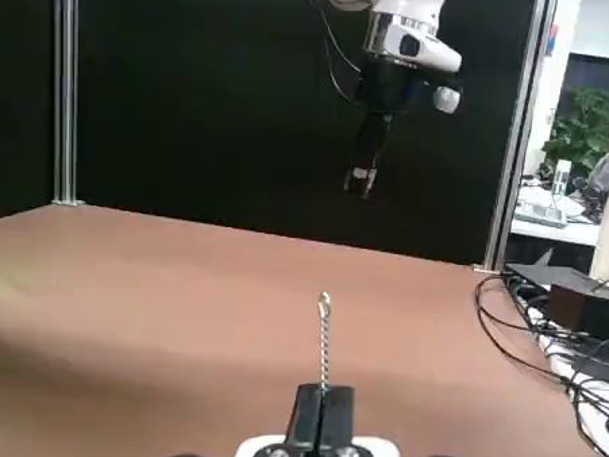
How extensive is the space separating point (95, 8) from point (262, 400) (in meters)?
1.154

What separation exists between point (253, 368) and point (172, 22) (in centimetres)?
97.5

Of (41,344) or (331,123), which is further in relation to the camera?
(331,123)

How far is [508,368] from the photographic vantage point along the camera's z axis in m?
0.822

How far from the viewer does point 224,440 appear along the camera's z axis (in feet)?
1.937

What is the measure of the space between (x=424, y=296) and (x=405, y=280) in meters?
0.103

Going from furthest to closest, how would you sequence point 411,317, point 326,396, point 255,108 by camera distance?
1. point 255,108
2. point 411,317
3. point 326,396

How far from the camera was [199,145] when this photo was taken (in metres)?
1.423

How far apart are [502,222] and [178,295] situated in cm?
81.9

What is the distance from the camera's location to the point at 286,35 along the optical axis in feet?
4.274

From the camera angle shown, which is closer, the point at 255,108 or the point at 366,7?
the point at 366,7

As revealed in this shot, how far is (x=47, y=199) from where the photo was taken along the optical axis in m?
1.478

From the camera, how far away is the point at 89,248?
1.166 m

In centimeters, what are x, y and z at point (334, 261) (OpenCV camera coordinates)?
(7.5, 8.1, 127.7)

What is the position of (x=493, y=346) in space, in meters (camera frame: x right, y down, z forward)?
(0.335, 0.210, 0.897)

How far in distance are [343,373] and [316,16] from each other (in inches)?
35.16

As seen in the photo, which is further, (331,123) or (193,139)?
(193,139)

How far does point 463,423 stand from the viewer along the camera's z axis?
2.161ft

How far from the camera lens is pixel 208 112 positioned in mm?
1396

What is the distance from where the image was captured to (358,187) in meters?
0.670

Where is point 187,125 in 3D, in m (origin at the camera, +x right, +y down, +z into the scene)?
(-0.306, -0.272, 1.415)

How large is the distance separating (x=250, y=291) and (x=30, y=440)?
508 mm

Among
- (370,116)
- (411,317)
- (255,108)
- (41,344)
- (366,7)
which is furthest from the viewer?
(255,108)
